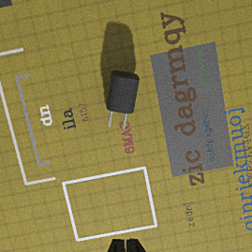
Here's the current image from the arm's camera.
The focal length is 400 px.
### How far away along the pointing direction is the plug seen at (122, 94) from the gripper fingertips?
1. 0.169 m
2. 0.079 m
1

